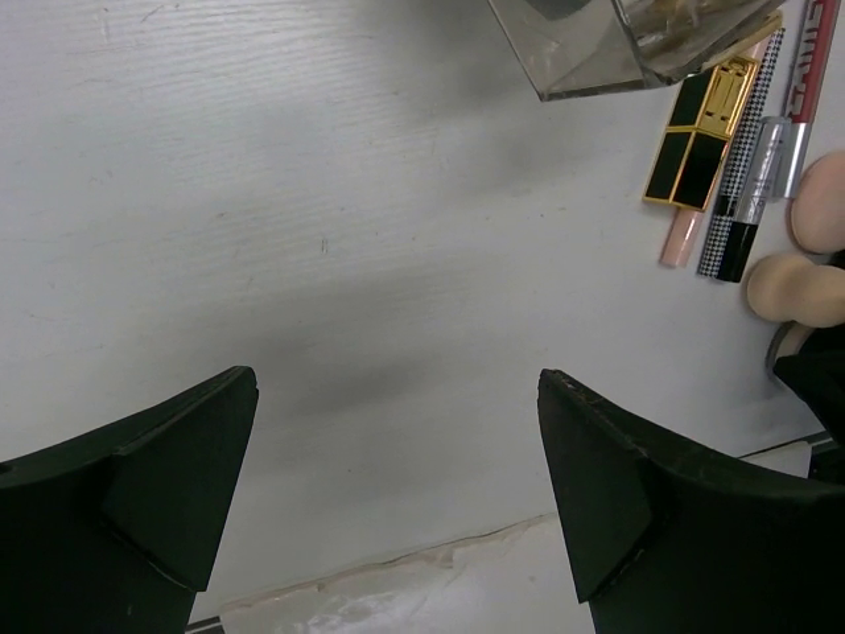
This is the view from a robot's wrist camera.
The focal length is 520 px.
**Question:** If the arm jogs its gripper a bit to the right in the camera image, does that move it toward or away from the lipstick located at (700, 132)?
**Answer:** toward

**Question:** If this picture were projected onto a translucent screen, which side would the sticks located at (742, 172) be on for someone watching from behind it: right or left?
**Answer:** left

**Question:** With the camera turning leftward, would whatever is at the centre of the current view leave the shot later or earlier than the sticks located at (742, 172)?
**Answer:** later

